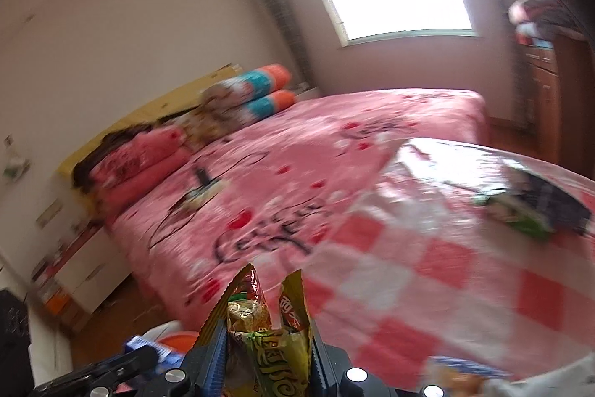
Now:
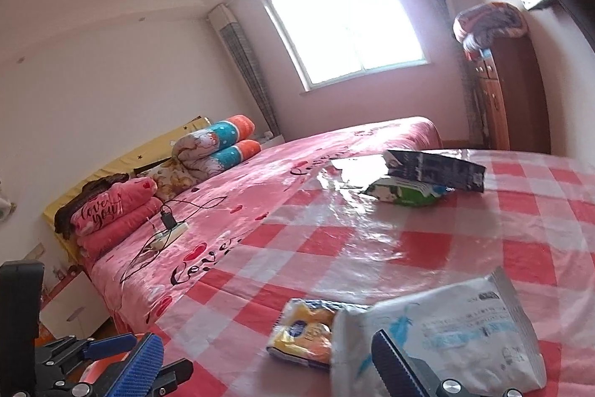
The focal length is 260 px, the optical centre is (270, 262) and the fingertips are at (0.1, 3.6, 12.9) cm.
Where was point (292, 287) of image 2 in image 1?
[421, 328]
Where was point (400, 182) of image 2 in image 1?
[523, 206]
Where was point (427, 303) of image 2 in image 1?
[559, 388]
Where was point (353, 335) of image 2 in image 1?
out of view
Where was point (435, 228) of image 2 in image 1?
[549, 273]
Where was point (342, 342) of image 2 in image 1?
out of view
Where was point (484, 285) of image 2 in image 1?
[591, 367]
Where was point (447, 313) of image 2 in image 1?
out of view
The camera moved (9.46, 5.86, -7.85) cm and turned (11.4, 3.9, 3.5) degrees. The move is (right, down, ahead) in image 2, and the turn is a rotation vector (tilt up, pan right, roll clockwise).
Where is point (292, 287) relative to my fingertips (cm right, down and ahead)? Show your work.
Same point in image 1: (421, 328)
Lens distortion: too large to triangulate
Depth ≈ 25.8 cm
Right of the camera = (x − centre x) × depth ÷ focal length = (292 − 270) × 25.8 ÷ 260 = 2.2 cm
Down from the camera = (y − centre y) × depth ÷ focal length = (287 − 262) × 25.8 ÷ 260 = 2.5 cm
Offset = (right, down, depth) − fingertips = (2.2, 2.5, 25.8) − (0.1, 3.6, 12.9) = (2.1, -1.1, 12.9) cm
Is that point where the fingertips would close? no
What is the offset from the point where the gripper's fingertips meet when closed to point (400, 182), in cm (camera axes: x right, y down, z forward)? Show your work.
Same point in image 1: (523, 206)
Lens distortion: too large to triangulate
Depth ≈ 27.9 cm
Right of the camera ≈ 15.9 cm
Down from the camera ≈ -9.7 cm
Offset = (right, down, depth) − fingertips = (15.9, -9.7, 27.9) − (0.1, 3.6, 12.9) = (15.8, -13.3, 15.0) cm
Is that point where the fingertips would close? no
